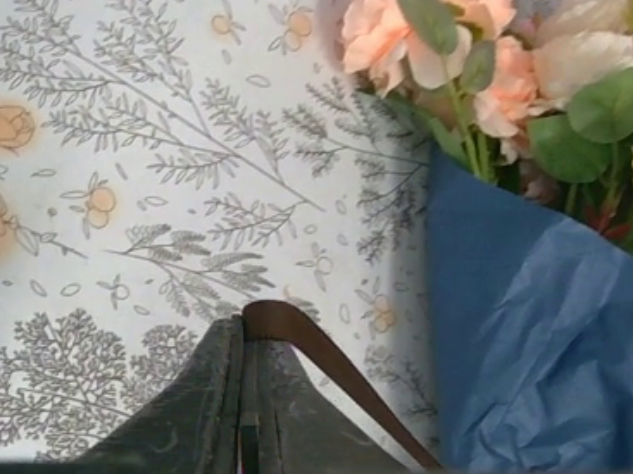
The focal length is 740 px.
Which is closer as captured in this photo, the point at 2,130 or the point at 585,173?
the point at 2,130

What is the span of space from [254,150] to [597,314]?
0.160 m

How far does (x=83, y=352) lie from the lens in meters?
0.271

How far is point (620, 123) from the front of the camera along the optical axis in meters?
0.327

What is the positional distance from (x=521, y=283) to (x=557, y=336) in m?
0.027

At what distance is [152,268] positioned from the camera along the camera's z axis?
0.956 feet

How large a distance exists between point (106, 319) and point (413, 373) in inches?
6.07

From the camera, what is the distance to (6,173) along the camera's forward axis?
0.264 meters

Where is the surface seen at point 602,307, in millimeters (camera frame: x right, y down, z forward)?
(118, 29, 315)

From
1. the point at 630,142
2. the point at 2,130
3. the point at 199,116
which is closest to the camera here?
the point at 2,130

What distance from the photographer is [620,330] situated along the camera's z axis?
311 mm

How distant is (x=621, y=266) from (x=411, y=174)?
0.109 meters

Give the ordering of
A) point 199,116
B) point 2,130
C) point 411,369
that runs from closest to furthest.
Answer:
point 2,130 < point 199,116 < point 411,369

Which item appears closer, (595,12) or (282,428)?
(282,428)

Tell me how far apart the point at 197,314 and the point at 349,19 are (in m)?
0.149

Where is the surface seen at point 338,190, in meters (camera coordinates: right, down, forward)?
(0.010, -0.022, 0.349)

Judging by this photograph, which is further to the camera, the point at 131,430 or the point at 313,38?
the point at 313,38

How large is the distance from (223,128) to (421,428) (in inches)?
6.70

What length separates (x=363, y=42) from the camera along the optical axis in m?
0.338

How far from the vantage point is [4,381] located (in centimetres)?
25.4

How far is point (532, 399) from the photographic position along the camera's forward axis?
0.318m

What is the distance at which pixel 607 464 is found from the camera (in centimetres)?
31.5

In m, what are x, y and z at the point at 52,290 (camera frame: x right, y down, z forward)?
(-0.098, 0.020, 0.268)
